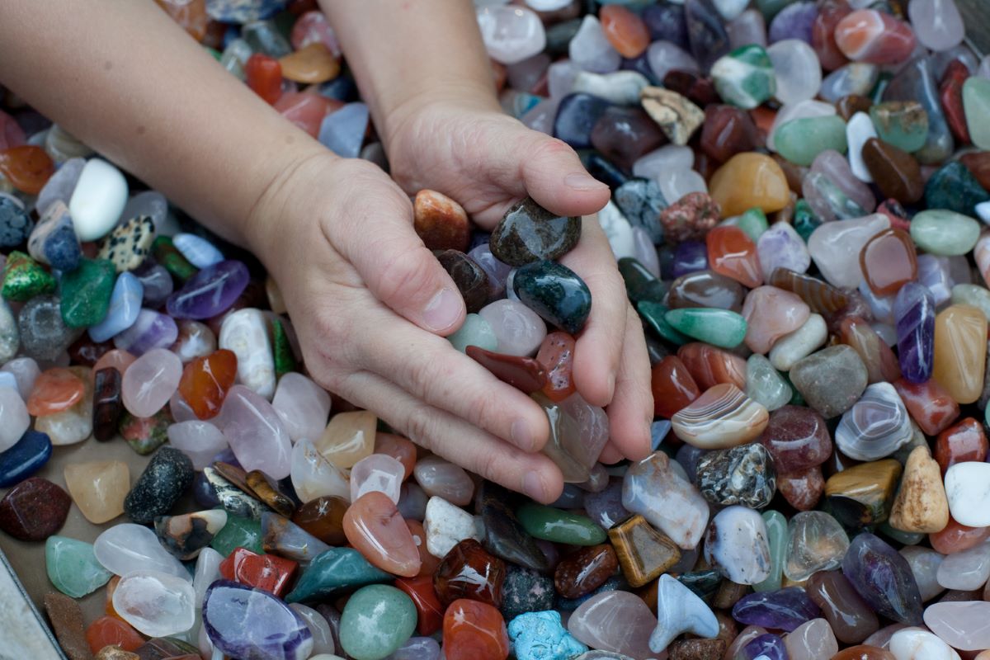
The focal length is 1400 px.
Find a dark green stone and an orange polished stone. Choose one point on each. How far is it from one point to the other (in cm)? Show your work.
Dark green stone: at (533, 234), depth ≈ 46.3 cm
Orange polished stone: at (381, 535), depth ≈ 45.0 cm
Difference across the image ≈ 10.9 cm
Depth difference = 46.3 − 45.0 = 1.3 cm
Straight-line distance = √(difference across the image² + depth difference²) = √(10.9² + 1.3²) = 11.0 cm
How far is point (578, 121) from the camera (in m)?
0.572
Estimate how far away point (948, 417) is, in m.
0.483
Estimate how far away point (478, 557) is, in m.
0.449
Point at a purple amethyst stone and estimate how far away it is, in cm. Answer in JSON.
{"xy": [883, 579], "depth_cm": 44.5}
